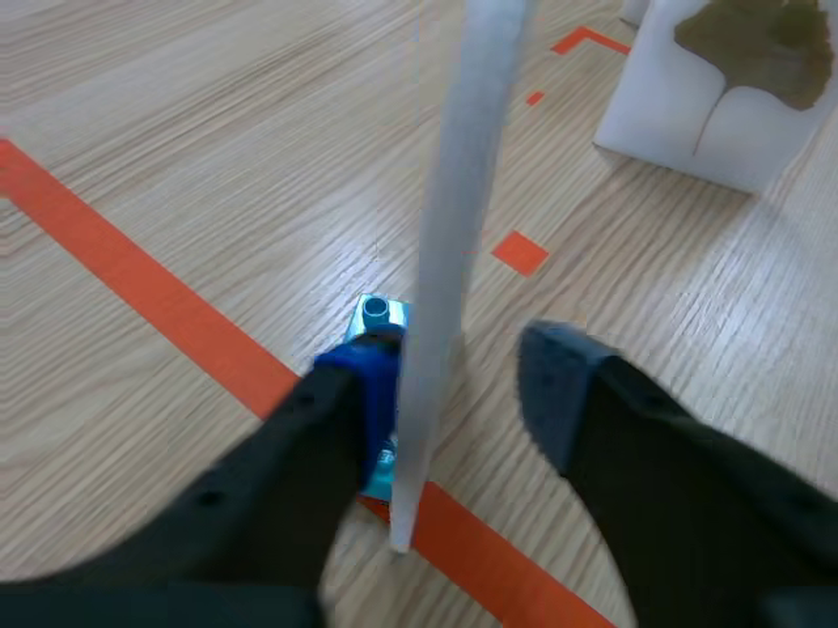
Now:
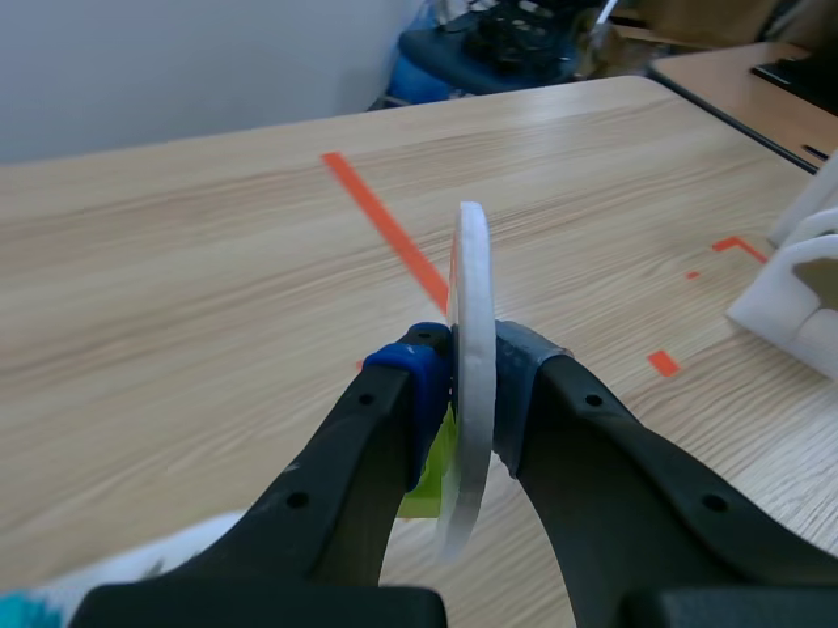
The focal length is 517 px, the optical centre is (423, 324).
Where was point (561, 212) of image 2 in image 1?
[316, 56]
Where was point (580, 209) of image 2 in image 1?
[347, 44]
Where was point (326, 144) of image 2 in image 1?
out of view
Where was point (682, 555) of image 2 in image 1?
on the gripper
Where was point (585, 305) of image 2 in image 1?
[378, 195]
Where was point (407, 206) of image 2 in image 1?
[36, 114]
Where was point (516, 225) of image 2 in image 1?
[242, 96]
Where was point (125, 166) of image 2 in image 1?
out of view
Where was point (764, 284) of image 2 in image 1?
[637, 77]
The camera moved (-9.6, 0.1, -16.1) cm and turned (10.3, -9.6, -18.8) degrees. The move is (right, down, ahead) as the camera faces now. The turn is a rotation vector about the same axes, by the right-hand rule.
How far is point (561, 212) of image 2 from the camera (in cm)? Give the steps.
In image 1: (316, 56)
Lens distortion: small
With the camera's turn undone = (316, 56) rotated by (-10.3, 9.6, 18.8) degrees = (477, 160)
Shift in x = 477 − 561 = -84 px
Pixels from centre = 477 − 423 = 54 px
Depth = (focal length × move right − pixels from centre × move ahead) / shift = (517 × (-9.6) − 54 × (-16.1)) / (-84) = (-4963.2 − (-869.4)) / (-84) = -4093.8 / (-84) = 48.7 cm
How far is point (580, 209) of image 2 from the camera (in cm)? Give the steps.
In image 1: (347, 44)
Lens distortion: small
With the camera's turn undone = (347, 44) rotated by (-10.3, 9.6, 18.8) degrees = (508, 158)
Shift in x = 508 − 580 = -72 px
Pixels from centre = 508 − 423 = 85 px
Depth = (focal length × move right − pixels from centre × move ahead) / shift = (517 × (-9.6) − 85 × (-16.1)) / (-72) = (-4963.2 − (-1368.5)) / (-72) = -3594.7 / (-72) = 49.9 cm
